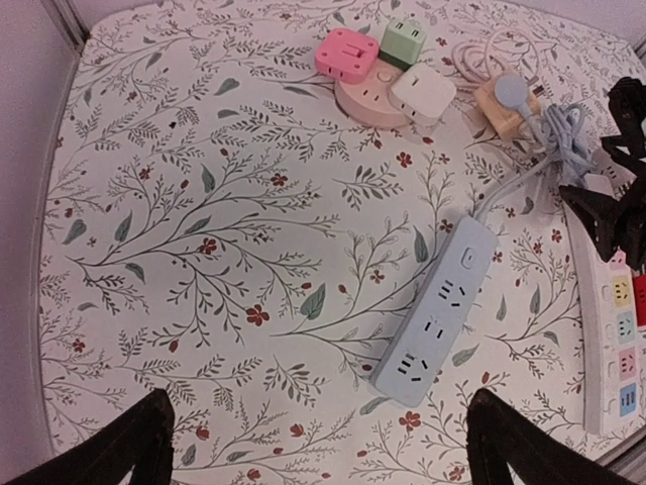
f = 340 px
When the cream cube socket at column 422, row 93 is dragged toward the photo's centre, which side of it trails, left or right? Answer: right
Which side edge of the frame is the cream cube socket closest to: right or left? Answer: right
